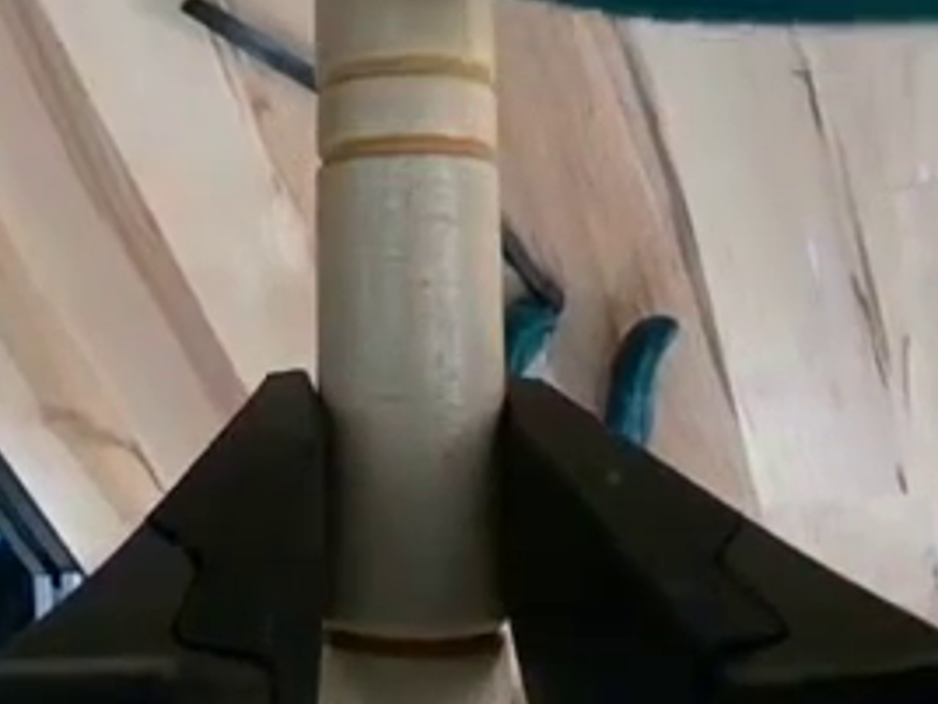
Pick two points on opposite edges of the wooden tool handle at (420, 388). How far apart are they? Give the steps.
Real span ≈ 1.5 cm
Opposite edges: (320, 388), (502, 388)
Apparent span = 502 - 320 = 182 px
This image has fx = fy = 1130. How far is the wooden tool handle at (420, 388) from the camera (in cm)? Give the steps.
Distance from the camera = focal length * real span / apparent span = 1130 * 1.5 / 182 = 9.3 cm
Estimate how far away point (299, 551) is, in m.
0.072
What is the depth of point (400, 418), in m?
0.093
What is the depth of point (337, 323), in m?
0.097
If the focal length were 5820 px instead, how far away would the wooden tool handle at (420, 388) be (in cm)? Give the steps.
Distance from the camera = focal length * real span / apparent span = 5820 * 1.5 / 182 = 48.0 cm
